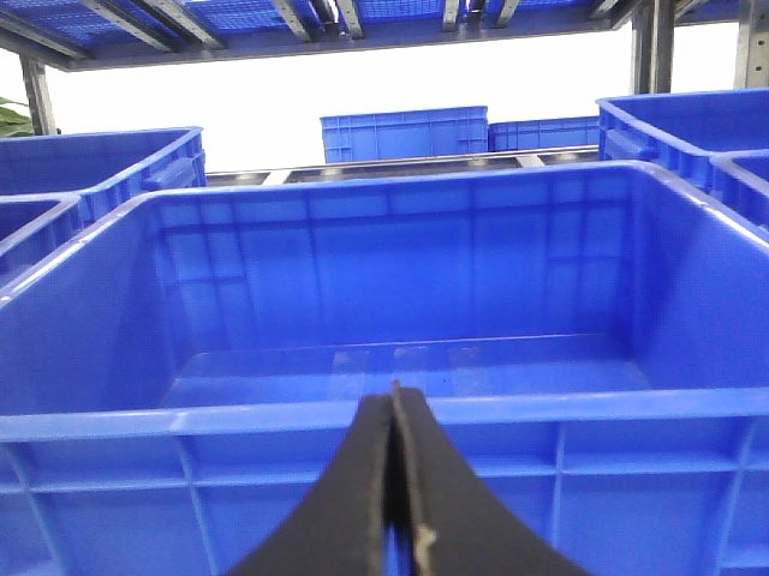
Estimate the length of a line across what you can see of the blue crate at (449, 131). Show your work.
Real size ~ 41.8 cm
Opposite edges: (323, 140), (486, 129)
Size in pixels = sqrt((486 - 323)**2 + (140 - 129)**2) = 163 px
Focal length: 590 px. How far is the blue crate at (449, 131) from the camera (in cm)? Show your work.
Depth = focal length * real size / size in pixels = 590 * 41.8 / 163 = 151.3 cm
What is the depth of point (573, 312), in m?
0.535
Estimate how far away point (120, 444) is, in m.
0.221
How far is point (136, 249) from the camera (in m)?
0.474
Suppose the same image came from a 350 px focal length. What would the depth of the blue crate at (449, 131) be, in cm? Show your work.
Depth = focal length * real size / size in pixels = 350 * 41.8 / 163 = 89.8 cm
